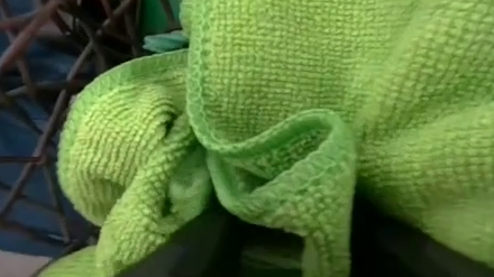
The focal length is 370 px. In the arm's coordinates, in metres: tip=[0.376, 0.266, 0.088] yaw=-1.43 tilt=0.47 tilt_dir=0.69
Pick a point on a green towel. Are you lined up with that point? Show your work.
Green towel: pixel (283, 186)
Spot straight below the gripper: (288, 209)
Offset right in the picture ≈ 0.005 m
Offset up in the picture ≈ 0.009 m
Picture right, in the arm's axes = (cos(yaw), sin(yaw)) = (cos(-1.43), sin(-1.43)) = (0.140, -0.990)
Picture up, in the arm's axes = (-sin(yaw), cos(yaw)) = (0.990, 0.140)
Move = offset right × picture right + offset up × picture up = 0.005 × (0.140, -0.990) + 0.009 × (0.990, 0.140) = (0.010, -0.004) m
Target = tip + move = (0.376, 0.266) + (0.010, -0.004) = (0.386, 0.262) m
Length of the move = √(0.010² + (-0.004)²) = 0.011 m
Lined up (within 0.02 m)? 0.011 < 0.02, so yes
